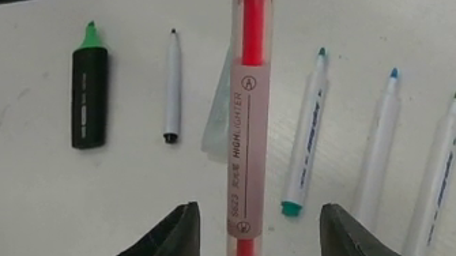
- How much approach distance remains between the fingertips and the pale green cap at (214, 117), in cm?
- I'd say 14.8 cm.
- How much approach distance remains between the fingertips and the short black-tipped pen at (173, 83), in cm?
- The short black-tipped pen at (173, 83) is 18.3 cm ahead.
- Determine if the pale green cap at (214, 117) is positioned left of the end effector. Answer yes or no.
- yes
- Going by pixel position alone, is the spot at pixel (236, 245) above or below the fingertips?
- The spot at pixel (236, 245) appears below the fingertips in the photo.
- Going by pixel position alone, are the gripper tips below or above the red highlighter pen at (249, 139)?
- In the picture, the gripper tips are below the red highlighter pen at (249, 139).
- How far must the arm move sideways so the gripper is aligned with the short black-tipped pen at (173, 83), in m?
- Something like 0.061 m to the left.
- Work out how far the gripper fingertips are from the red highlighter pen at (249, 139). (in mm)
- It measures 24 mm.
